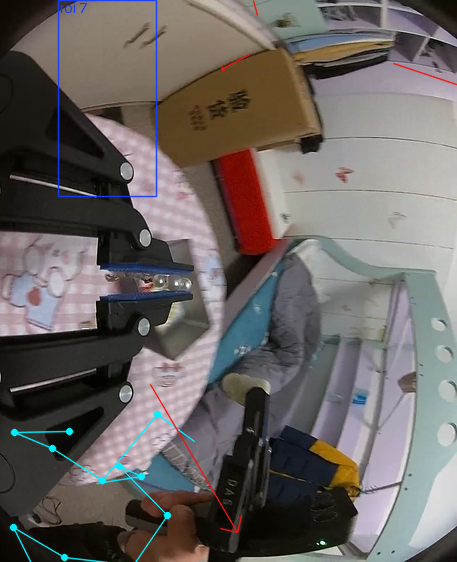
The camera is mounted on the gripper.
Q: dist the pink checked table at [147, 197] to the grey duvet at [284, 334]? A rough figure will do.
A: 46 inches
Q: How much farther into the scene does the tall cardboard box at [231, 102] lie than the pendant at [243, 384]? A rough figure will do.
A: 22 inches
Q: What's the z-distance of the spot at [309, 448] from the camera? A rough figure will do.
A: 44 inches
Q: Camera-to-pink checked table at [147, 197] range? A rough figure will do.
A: 11 inches
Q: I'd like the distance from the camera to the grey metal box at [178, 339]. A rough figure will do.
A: 12 inches
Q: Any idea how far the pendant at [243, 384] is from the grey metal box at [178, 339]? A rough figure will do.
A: 7 inches
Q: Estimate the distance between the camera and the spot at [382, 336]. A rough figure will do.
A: 73 inches
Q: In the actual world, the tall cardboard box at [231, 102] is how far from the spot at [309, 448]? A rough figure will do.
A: 81 inches
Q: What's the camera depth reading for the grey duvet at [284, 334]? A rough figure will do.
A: 51 inches
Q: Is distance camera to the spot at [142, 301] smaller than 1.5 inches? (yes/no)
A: no
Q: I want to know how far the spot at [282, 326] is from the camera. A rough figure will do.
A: 51 inches
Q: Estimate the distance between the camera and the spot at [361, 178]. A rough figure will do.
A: 49 inches
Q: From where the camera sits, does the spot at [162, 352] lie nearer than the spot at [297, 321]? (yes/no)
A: yes
